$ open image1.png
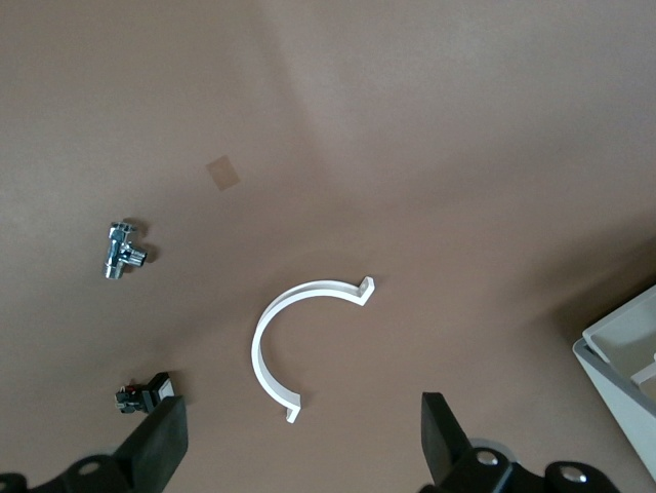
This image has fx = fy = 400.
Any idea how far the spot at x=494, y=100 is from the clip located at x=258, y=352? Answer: 36.9 centimeters.
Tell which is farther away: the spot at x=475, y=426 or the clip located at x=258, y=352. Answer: The spot at x=475, y=426.
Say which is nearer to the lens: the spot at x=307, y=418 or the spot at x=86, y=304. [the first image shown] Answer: The spot at x=86, y=304.
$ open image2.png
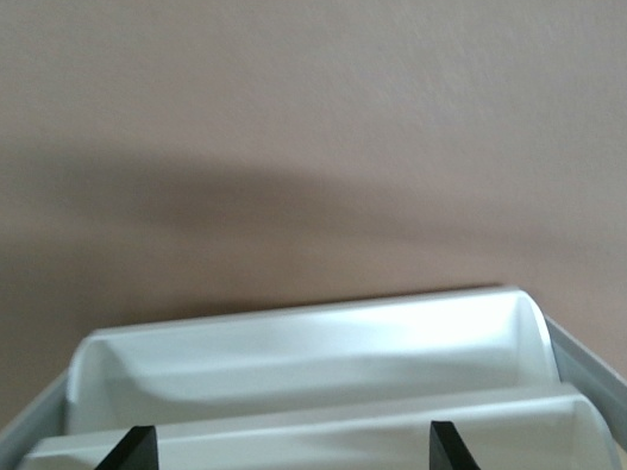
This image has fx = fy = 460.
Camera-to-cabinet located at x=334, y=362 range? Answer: 26.7 centimeters.
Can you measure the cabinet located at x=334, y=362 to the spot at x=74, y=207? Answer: 17.2 centimeters.
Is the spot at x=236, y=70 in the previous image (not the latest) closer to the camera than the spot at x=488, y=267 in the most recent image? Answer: No.
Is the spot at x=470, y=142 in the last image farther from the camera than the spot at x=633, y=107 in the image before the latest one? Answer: No.
